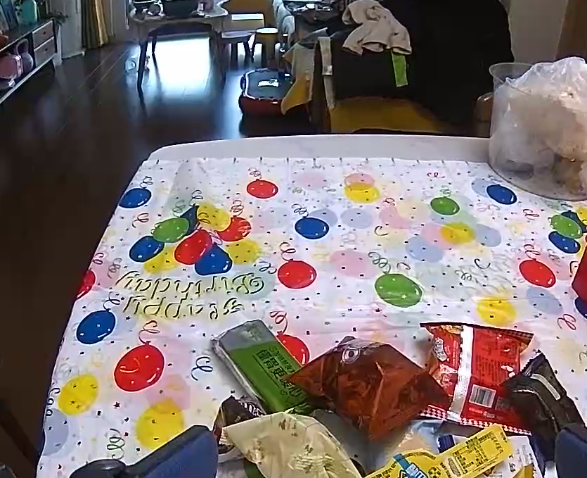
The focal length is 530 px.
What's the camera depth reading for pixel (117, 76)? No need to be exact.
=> About 12 ft
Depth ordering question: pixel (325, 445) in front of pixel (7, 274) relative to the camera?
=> Yep
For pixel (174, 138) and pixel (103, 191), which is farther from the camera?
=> Pixel (174, 138)
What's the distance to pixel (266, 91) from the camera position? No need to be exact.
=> About 9 ft
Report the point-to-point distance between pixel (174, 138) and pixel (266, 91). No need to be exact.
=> About 2 ft
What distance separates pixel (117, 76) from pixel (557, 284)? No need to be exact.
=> About 12 ft
